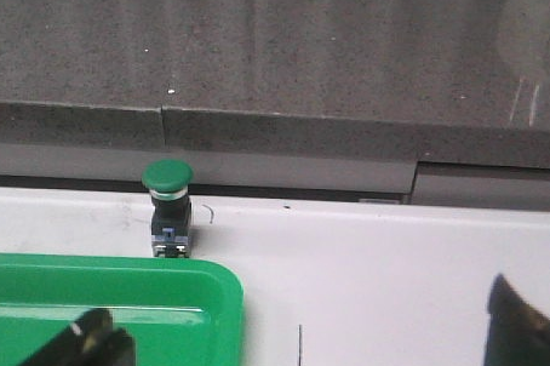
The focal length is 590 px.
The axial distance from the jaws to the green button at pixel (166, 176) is 13.0 inches.
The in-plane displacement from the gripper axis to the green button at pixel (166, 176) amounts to 4.0 inches left and 3.3 inches down.
